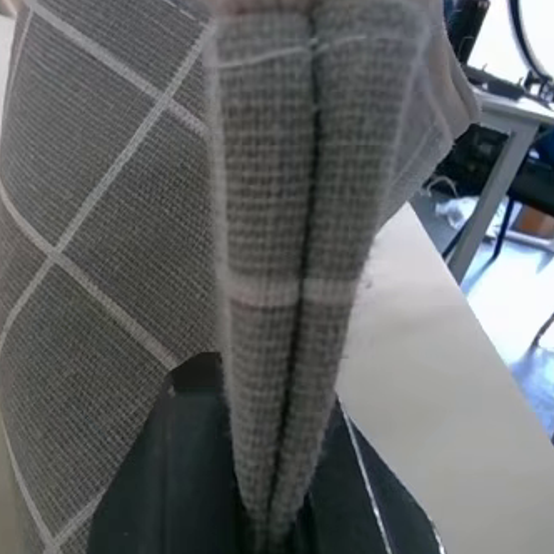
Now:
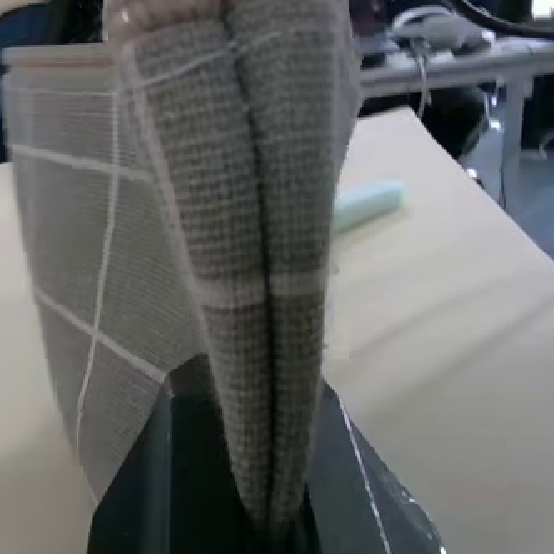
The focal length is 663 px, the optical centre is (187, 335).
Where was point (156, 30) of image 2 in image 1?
moved
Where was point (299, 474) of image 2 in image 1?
on the gripper
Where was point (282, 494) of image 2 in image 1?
on the gripper
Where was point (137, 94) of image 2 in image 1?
moved
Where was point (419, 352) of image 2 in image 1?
hidden
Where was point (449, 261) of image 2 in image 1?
hidden
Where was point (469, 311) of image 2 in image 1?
[366, 285]
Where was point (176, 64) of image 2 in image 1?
moved
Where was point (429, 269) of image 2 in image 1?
hidden
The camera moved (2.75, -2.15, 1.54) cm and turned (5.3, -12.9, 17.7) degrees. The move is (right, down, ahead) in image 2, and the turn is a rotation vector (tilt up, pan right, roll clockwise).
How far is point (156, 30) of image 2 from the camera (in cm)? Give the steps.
Match in image 1: it moved, so can't triangulate
Depth ≈ 6.0 cm
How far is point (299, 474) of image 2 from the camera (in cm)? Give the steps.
Match in image 1: it moves with the camera, so can't triangulate
Depth ≈ 6.2 cm
